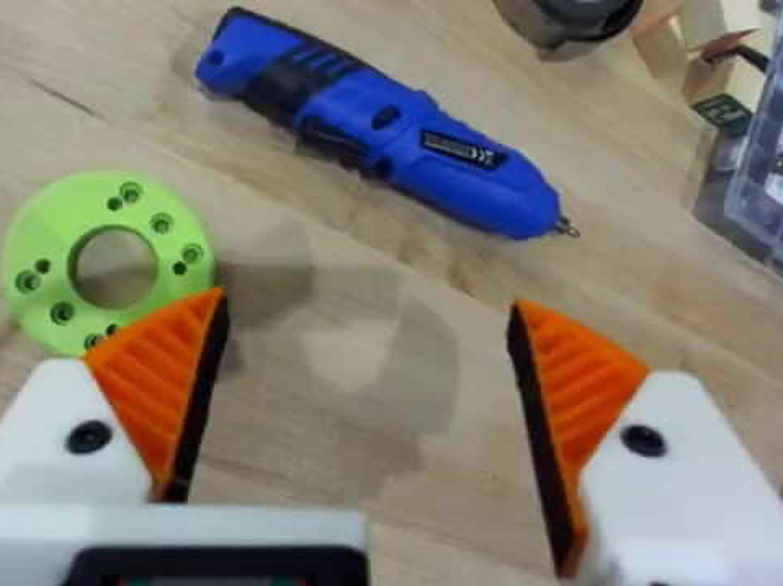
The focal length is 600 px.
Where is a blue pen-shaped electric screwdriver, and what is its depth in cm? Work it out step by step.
Pixel: (368, 121)
Opposite edges: (373, 177), (417, 91)
Span in pixels = sqrt((417 - 373)^2 + (177 - 91)^2) = 97 px
Physical span ≈ 4.7 cm
Depth = focal length * physical span / span in pixels = 600 * 4.7 / 97 = 29.1 cm
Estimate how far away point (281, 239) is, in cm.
31.1
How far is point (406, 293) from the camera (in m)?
0.335
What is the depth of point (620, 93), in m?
0.395
